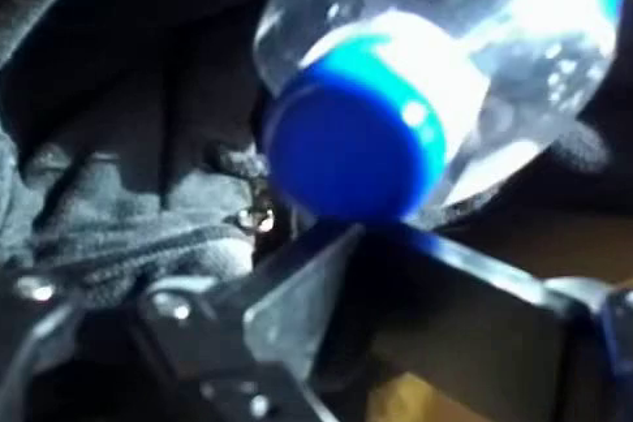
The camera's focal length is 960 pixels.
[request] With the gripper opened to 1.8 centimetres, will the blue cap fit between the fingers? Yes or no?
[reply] No
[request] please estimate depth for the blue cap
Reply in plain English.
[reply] From the lens, the blue cap is about 15.4 centimetres away.
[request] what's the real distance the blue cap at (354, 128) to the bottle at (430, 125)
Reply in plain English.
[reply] The straight-line distance between the blue cap at (354, 128) and the bottle at (430, 125) is 1.2 centimetres.
